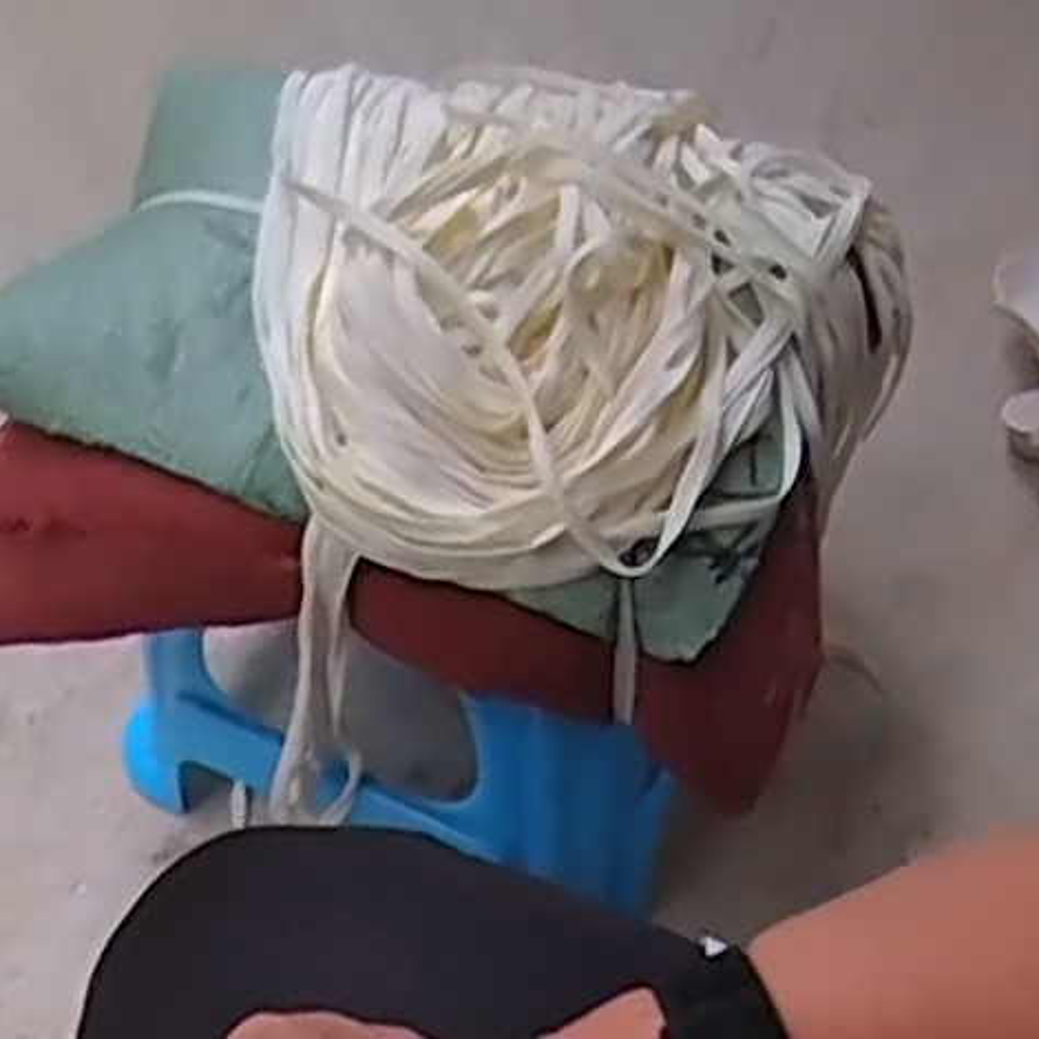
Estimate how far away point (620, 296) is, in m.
0.602
